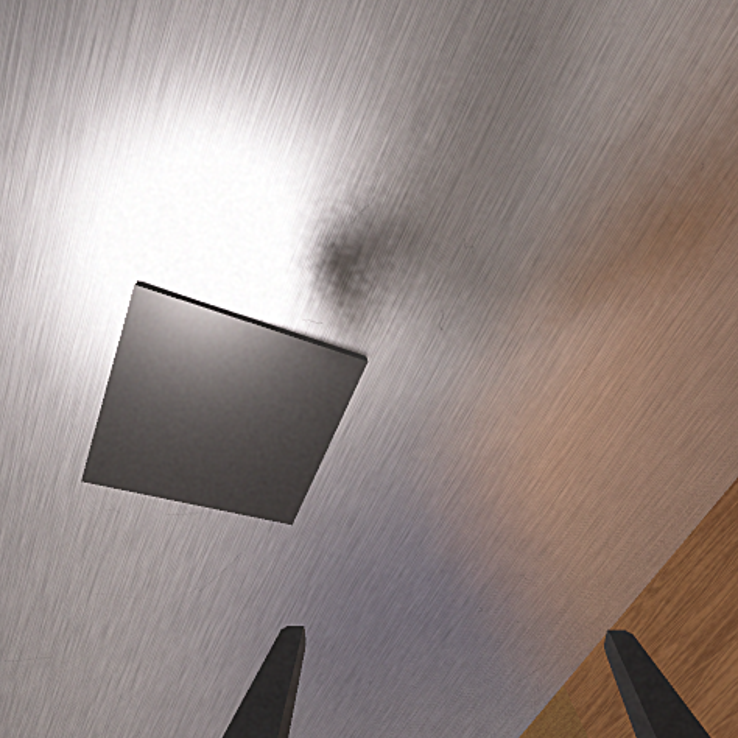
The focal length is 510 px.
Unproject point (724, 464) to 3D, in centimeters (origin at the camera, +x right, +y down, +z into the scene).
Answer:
(19.1, 5.1, 26.8)

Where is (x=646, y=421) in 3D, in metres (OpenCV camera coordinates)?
(0.137, 0.025, 0.247)

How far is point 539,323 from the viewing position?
8.43 inches

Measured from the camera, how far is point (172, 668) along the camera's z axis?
0.919ft

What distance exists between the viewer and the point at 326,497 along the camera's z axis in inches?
9.51

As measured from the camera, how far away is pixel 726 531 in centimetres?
50.7

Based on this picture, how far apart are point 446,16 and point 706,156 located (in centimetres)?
11.4

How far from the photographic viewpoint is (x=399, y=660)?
0.304m

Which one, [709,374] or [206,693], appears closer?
[709,374]

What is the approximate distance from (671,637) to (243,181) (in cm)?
60.7

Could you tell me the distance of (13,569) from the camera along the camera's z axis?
0.776 ft

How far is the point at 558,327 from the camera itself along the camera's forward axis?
216 mm

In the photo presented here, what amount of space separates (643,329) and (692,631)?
1.480 feet

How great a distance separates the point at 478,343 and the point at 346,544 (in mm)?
120

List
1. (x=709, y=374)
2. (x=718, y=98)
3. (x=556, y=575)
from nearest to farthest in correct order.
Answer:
(x=718, y=98) < (x=709, y=374) < (x=556, y=575)

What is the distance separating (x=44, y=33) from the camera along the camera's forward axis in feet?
0.494
